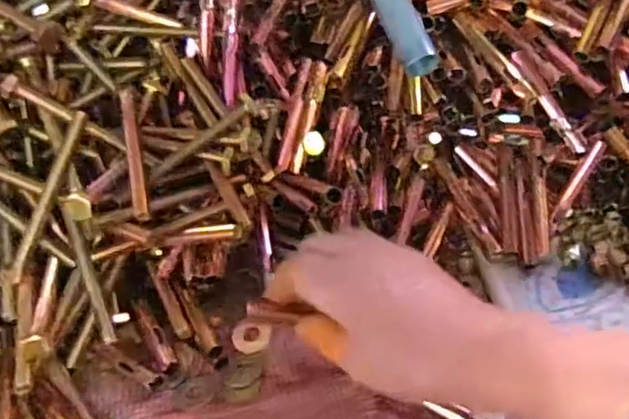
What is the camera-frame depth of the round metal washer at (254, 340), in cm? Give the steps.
Edge pixels: (231, 338), (270, 338)
Actual size across the view ~ 2.6 cm
Apparent size = 270 - 231 = 39 px
Focal length ~ 600 px
Depth = focal length * actual size / apparent size = 600 * 2.6 / 39 = 40.0 cm
